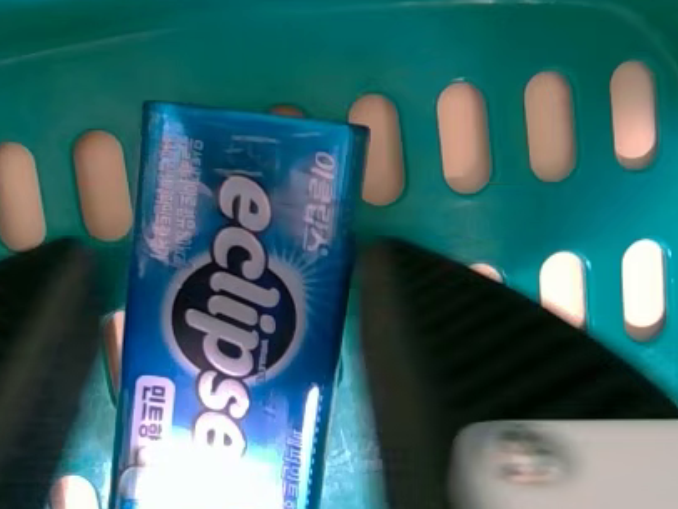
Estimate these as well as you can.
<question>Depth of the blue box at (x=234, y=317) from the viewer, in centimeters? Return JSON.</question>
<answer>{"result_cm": 11.3}</answer>
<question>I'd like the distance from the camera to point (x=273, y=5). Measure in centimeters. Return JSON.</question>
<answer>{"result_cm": 12.2}</answer>
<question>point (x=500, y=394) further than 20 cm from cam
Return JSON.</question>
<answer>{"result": false}</answer>
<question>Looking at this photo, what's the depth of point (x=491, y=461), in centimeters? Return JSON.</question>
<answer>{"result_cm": 6.9}</answer>
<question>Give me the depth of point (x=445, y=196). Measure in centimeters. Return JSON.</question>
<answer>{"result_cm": 13.7}</answer>
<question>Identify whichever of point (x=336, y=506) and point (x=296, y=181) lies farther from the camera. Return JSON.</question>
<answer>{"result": "point (x=336, y=506)"}</answer>
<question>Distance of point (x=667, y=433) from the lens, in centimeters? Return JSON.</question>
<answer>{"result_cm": 7.3}</answer>
